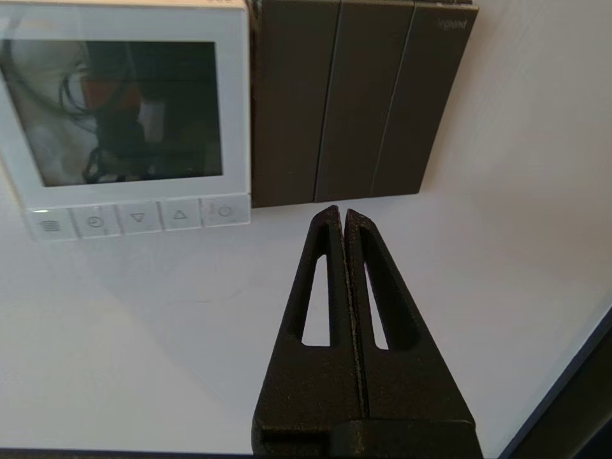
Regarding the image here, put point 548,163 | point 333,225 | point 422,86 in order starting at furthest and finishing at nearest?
1. point 548,163
2. point 422,86
3. point 333,225

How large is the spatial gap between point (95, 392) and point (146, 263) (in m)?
0.10

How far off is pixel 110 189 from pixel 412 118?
125 millimetres

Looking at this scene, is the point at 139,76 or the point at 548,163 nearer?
the point at 139,76

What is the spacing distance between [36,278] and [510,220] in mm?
257

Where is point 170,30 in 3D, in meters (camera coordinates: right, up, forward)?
(-0.043, 0.062, 0.130)

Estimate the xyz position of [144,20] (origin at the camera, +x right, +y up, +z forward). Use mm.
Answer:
(-49, 64, 127)

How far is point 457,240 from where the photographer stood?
0.25m

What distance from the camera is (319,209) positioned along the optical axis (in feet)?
0.67

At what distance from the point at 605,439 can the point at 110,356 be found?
765 mm

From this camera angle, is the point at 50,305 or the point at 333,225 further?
the point at 50,305

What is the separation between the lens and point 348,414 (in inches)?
2.75

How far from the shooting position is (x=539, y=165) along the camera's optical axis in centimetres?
22.8

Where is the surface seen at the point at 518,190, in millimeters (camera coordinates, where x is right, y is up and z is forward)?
(122, 22, 236)

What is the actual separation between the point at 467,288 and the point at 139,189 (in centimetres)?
21.9

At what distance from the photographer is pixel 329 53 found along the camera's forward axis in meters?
0.15

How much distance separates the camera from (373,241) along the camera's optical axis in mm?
114

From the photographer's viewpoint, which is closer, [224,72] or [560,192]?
[224,72]

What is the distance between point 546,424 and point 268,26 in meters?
0.53

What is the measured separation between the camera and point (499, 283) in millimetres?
285

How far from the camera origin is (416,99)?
0.17 m

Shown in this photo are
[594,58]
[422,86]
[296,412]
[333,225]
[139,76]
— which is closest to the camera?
[296,412]

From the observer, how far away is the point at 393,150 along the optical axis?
0.18m
